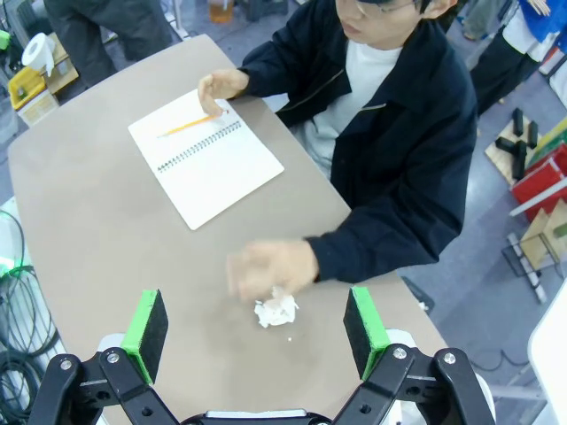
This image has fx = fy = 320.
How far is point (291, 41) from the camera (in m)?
0.649
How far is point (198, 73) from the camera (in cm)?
68.3
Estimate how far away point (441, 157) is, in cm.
49.4
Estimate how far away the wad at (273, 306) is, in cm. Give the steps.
Physical span: about 6.9 cm
Edge pixels: (254, 311), (295, 302)
Apparent span = sqrt((295 - 254)^2 + (311 - 302)^2) = 42 px
Distance = focal length * physical span / apparent span = 320 * 6.9 / 42 = 52.6 cm
